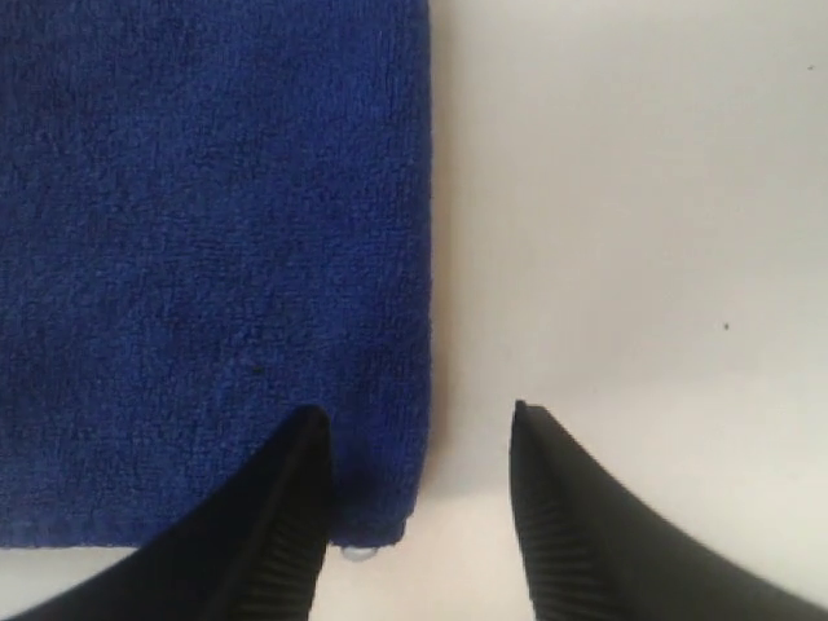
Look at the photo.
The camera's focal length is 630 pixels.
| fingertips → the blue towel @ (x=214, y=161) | 7.0 cm |
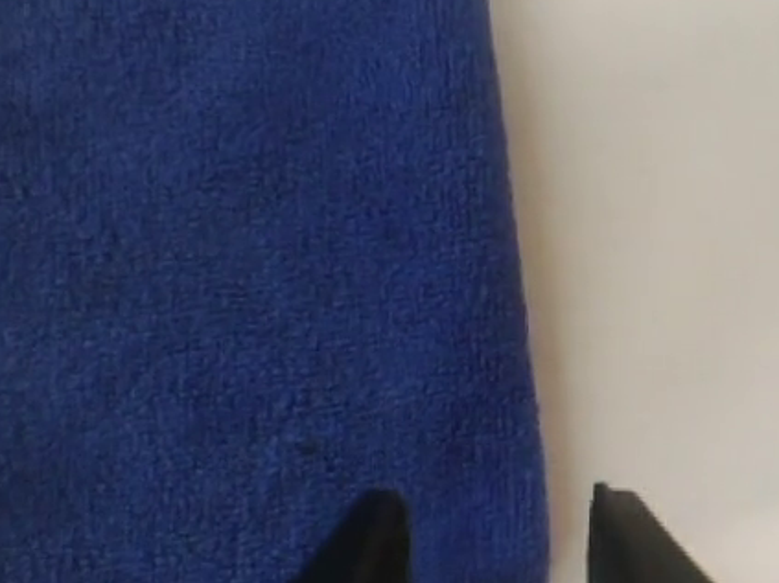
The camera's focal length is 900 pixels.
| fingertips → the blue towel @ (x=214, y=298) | 6.4 cm |
